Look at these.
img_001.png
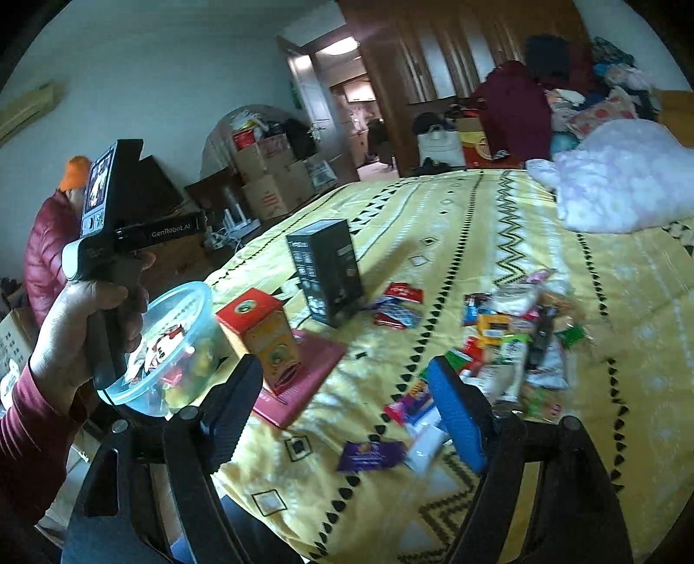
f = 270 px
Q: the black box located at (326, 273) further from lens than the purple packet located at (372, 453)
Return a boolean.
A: true
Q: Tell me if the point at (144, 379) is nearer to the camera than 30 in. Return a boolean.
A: true
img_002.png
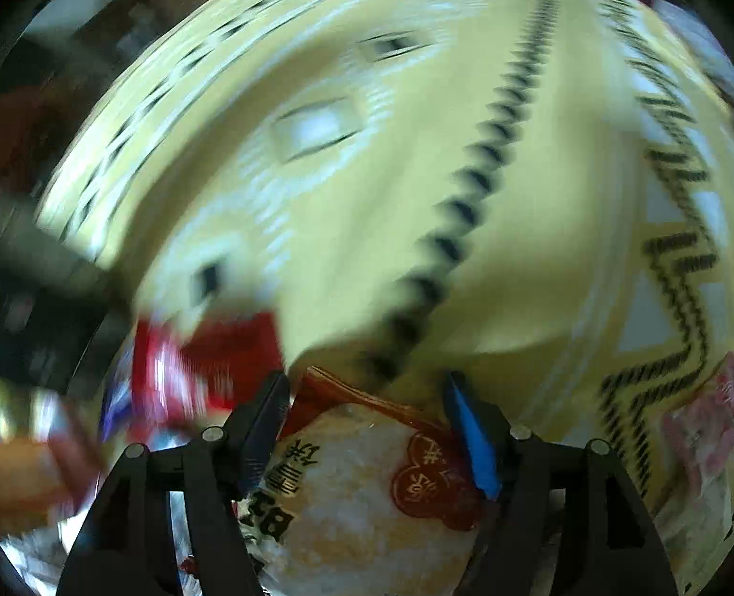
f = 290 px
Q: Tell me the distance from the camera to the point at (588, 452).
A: Around 2.2 in.
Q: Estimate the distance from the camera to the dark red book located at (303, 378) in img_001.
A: Its depth is about 16.1 in.
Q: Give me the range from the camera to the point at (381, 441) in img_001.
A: Around 11.5 in.
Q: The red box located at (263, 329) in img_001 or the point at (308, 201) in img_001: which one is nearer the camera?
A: Pretty sure it's the red box located at (263, 329) in img_001.
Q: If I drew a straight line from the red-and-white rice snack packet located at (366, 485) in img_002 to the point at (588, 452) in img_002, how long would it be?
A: Approximately 2.8 in.
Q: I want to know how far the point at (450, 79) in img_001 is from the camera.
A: I'd estimate 57.0 in.
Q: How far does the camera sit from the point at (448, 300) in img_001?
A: Close to 18.9 in.
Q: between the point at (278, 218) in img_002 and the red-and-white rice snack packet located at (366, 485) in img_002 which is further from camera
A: The farther one is the point at (278, 218) in img_002.
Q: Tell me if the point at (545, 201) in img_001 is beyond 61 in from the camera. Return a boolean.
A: false
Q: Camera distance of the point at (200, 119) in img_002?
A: Close to 6.7 in.
